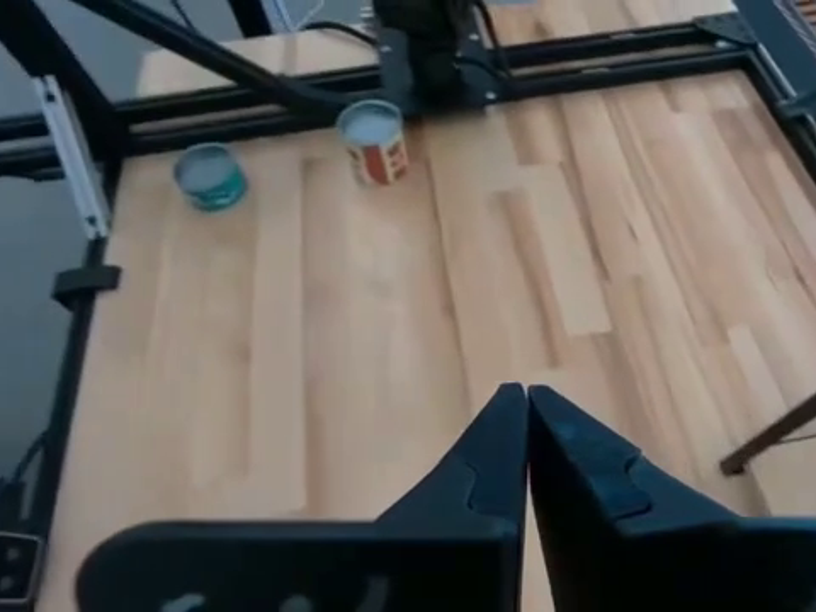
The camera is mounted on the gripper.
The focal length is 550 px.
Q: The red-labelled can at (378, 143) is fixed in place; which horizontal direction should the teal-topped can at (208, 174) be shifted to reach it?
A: Right
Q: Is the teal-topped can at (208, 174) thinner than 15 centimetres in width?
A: Yep
